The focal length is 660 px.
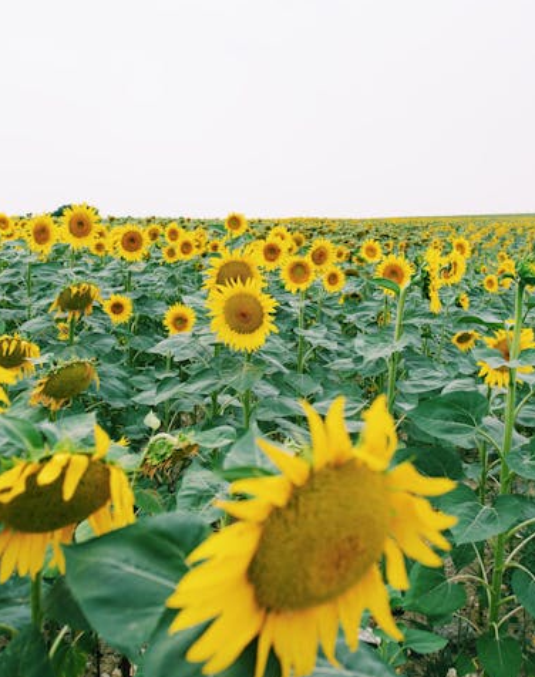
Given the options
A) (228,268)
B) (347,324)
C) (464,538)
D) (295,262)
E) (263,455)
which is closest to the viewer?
(263,455)

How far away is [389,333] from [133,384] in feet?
6.07

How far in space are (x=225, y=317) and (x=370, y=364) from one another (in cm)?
94

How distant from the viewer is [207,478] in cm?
150

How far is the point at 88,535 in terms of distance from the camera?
1.23 metres

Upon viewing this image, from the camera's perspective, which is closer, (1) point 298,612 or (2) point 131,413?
(1) point 298,612

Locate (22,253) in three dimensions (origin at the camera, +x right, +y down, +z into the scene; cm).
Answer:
(-285, -98, 769)

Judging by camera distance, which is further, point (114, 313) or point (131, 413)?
point (114, 313)

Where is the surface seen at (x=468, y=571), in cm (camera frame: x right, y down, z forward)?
(108, 125, 348)

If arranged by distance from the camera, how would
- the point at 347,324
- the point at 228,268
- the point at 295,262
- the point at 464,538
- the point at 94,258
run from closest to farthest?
the point at 464,538 < the point at 228,268 < the point at 295,262 < the point at 347,324 < the point at 94,258

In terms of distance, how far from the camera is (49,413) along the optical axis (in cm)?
246

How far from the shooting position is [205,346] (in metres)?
3.98

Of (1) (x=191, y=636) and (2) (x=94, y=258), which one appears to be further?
(2) (x=94, y=258)

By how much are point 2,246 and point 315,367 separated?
536 cm

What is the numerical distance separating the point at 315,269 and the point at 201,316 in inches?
70.9

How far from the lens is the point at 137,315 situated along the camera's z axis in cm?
607

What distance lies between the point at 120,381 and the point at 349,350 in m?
1.79

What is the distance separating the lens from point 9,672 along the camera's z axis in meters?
1.03

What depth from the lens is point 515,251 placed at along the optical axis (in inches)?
684

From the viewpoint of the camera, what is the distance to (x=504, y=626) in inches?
113

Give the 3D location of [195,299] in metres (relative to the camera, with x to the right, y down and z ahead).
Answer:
(-0.46, -0.25, 4.24)

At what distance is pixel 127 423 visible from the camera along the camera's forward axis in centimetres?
469

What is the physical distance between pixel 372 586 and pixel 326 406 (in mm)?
2000
